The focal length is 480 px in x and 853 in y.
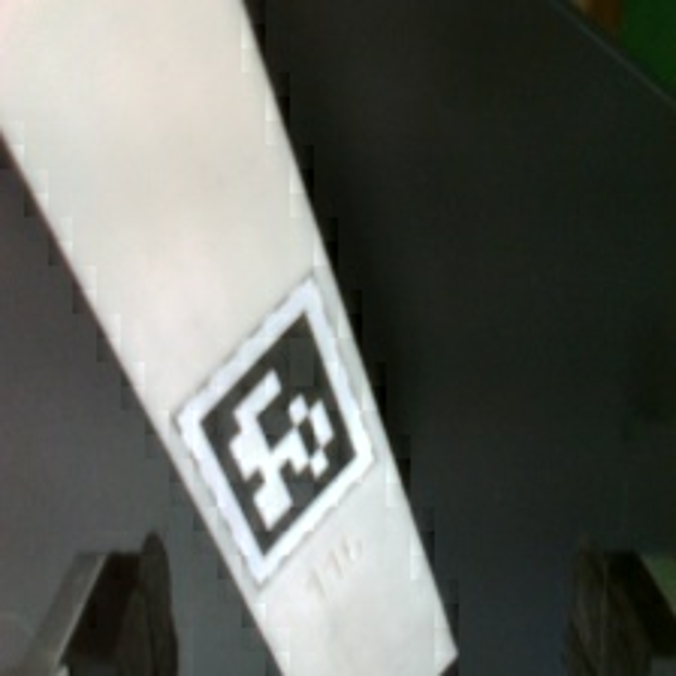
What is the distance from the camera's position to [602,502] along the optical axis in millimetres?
157

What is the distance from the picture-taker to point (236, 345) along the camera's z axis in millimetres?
75

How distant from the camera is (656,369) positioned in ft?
0.492

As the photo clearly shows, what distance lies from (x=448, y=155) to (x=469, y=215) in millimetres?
11

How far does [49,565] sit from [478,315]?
0.107 meters

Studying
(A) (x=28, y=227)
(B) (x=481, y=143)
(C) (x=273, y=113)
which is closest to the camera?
(C) (x=273, y=113)

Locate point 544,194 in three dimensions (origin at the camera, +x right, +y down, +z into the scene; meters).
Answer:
(0.052, -0.020, 0.122)

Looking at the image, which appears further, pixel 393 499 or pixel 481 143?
pixel 481 143

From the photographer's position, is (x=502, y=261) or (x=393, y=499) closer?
(x=393, y=499)

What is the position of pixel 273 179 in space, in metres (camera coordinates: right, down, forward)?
(-0.010, -0.013, 0.071)

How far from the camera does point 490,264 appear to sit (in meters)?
0.122

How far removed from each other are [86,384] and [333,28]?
66 mm

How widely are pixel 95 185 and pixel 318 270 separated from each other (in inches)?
1.27

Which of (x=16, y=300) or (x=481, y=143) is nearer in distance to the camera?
(x=16, y=300)

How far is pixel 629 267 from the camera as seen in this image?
136 mm

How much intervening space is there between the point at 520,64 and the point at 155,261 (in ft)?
0.282

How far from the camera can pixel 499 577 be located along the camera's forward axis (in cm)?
15.1

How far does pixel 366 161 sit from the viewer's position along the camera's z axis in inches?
4.16

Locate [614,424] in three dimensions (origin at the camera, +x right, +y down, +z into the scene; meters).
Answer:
(0.085, 0.016, 0.150)

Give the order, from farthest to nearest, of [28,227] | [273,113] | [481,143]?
1. [481,143]
2. [28,227]
3. [273,113]

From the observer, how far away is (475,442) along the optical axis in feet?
0.442

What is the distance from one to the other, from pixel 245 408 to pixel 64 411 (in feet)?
0.153

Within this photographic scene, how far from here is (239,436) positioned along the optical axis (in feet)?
0.260
